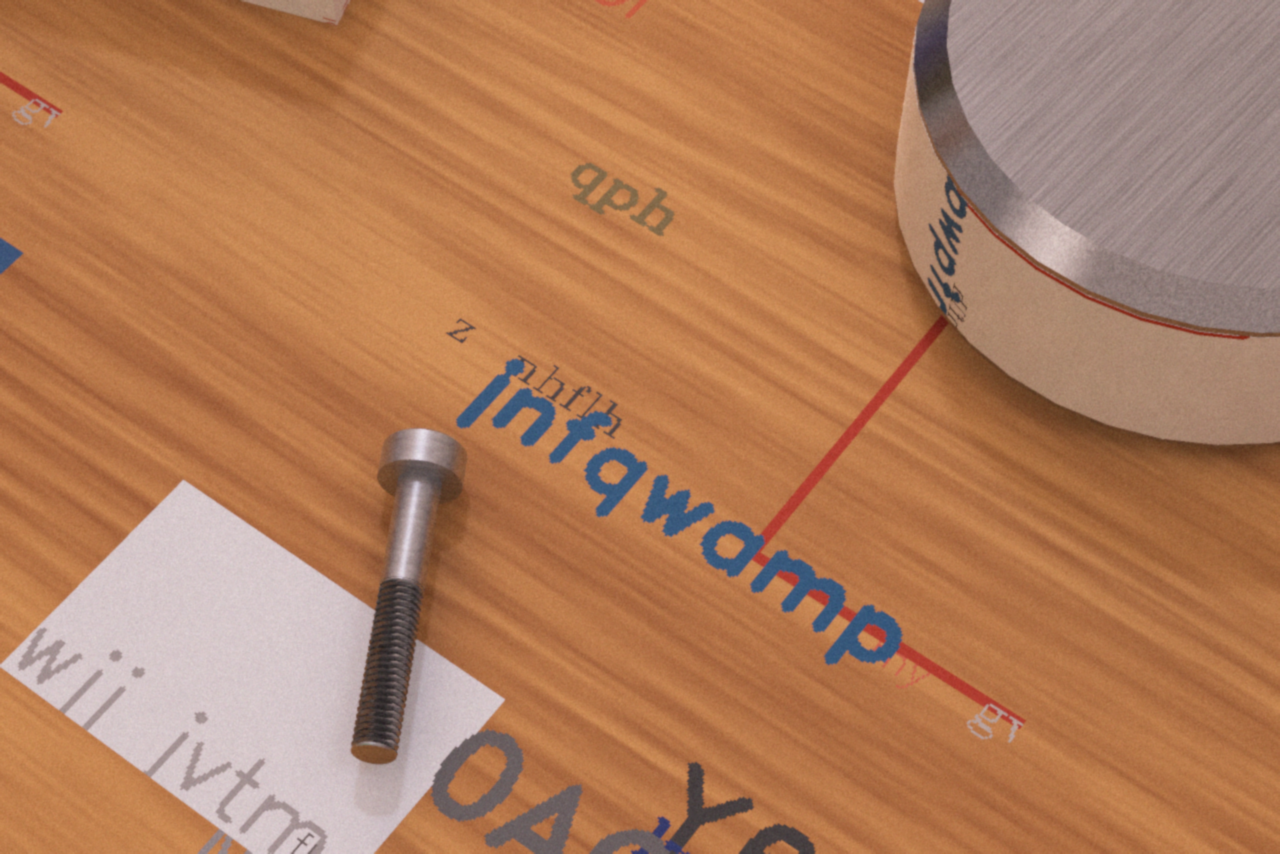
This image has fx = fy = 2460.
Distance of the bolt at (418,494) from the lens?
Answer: The bolt at (418,494) sits about 0.321 m away.
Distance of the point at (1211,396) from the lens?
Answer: The point at (1211,396) sits about 0.321 m away.
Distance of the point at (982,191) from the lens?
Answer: The point at (982,191) sits about 0.319 m away.
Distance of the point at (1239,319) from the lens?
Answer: The point at (1239,319) sits about 0.308 m away.
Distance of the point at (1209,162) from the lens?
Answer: The point at (1209,162) sits about 0.318 m away.
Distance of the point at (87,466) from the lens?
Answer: The point at (87,466) sits about 0.332 m away.
